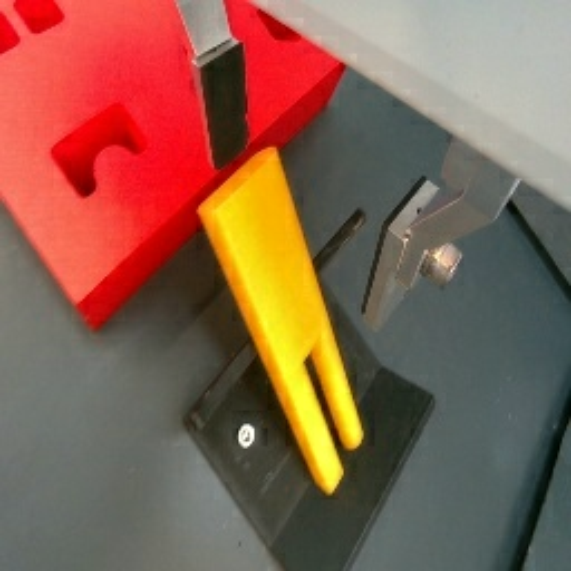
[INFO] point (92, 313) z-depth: 183 mm
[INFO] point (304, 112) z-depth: 258 mm
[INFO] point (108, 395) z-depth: 199 mm
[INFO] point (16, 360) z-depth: 189 mm
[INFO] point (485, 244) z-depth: 324 mm
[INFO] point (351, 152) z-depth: 297 mm
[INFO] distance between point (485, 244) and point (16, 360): 368 mm
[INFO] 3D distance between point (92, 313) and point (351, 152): 219 mm
